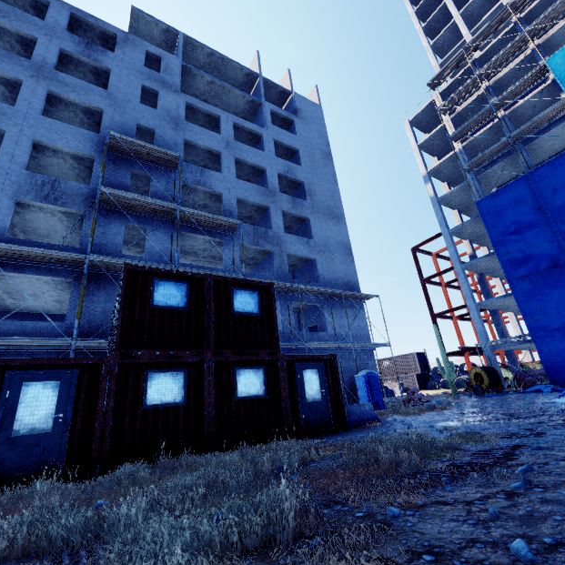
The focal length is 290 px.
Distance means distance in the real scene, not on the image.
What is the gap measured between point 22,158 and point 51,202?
279cm

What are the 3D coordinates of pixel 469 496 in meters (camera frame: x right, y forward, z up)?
(2.10, 3.29, -2.41)

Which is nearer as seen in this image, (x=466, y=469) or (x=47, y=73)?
(x=466, y=469)

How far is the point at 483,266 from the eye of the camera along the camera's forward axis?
28976mm

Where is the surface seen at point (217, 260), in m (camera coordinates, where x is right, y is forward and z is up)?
(-5.29, 23.80, 1.80)

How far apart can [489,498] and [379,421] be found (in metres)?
8.90

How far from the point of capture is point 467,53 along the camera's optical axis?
29.8 meters

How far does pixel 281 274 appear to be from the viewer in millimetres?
21594

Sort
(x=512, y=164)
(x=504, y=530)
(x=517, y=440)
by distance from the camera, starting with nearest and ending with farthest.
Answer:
(x=504, y=530) < (x=517, y=440) < (x=512, y=164)

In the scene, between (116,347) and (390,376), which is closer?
(116,347)

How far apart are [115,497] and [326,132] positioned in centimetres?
3526

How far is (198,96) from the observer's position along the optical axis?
2734cm

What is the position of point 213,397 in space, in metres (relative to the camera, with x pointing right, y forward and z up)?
(-1.93, 8.12, -3.20)

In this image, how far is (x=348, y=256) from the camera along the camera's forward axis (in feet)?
86.8

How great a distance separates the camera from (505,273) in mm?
23810

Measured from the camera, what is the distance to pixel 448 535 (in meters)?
2.50

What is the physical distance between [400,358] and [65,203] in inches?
1516

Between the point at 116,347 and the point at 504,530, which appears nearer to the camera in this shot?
the point at 504,530

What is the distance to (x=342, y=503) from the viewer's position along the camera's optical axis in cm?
343

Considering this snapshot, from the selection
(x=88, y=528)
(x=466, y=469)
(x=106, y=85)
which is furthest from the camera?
(x=106, y=85)

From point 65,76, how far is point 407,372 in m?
43.2

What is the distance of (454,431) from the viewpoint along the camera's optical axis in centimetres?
765

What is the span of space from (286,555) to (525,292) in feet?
90.2
